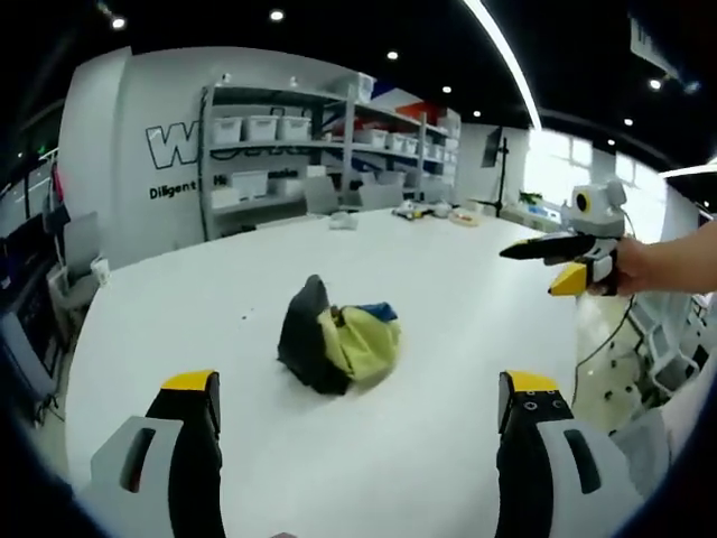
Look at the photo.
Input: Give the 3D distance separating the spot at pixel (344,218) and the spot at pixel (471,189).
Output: Close to 5.12 metres.
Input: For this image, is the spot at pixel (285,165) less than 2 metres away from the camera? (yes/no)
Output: no
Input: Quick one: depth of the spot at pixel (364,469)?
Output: The camera is 0.20 metres from the spot at pixel (364,469).
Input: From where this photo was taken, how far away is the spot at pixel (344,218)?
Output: It's roughly 1.07 metres from the lens.
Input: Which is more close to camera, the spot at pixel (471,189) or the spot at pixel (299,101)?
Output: The spot at pixel (299,101) is nearer the lens.
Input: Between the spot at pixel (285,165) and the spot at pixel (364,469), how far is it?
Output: Just about 2.95 metres.
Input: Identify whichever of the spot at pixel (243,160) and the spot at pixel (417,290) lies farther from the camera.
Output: The spot at pixel (243,160), by depth.
